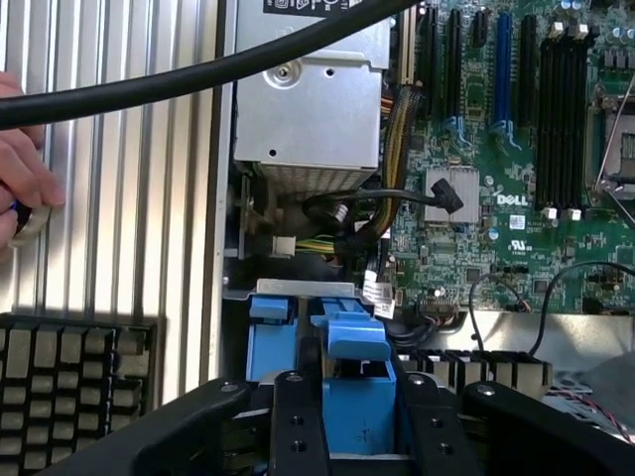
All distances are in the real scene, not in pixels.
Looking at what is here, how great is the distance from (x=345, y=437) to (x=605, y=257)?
12.88 inches

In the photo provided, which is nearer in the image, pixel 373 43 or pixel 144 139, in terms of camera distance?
pixel 373 43

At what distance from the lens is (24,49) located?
1.069ft

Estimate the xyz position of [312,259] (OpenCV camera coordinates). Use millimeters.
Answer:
(-3, 11, 251)

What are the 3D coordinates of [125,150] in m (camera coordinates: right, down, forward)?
(-0.164, -0.079, 0.331)

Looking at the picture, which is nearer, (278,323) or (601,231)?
(278,323)

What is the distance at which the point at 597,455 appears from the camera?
77 mm

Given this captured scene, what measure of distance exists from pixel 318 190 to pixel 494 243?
0.569ft

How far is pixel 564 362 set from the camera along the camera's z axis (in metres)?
0.339

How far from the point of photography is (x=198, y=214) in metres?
0.334

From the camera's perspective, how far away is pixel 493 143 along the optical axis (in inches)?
12.81

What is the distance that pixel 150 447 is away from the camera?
7.8 centimetres

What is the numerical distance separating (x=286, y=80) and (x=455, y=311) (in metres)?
0.235

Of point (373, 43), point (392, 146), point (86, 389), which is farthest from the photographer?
point (86, 389)

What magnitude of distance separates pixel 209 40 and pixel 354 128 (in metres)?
0.234

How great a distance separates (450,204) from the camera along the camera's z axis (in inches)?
10.36

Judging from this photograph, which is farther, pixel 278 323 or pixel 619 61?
pixel 619 61

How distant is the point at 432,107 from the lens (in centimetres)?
31.5

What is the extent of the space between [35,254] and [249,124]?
0.273 metres

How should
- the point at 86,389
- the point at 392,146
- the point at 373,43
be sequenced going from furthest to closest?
the point at 86,389 > the point at 392,146 > the point at 373,43

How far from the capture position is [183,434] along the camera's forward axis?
0.279 ft

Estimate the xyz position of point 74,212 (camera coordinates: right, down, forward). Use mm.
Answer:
(-207, -25, 330)

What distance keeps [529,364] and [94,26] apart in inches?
16.78
